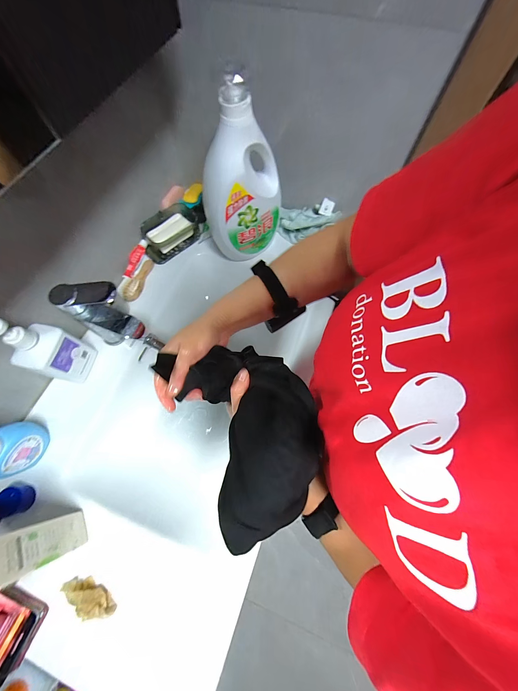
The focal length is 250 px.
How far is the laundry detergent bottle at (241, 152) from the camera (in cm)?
50.3
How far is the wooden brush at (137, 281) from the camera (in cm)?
61.4
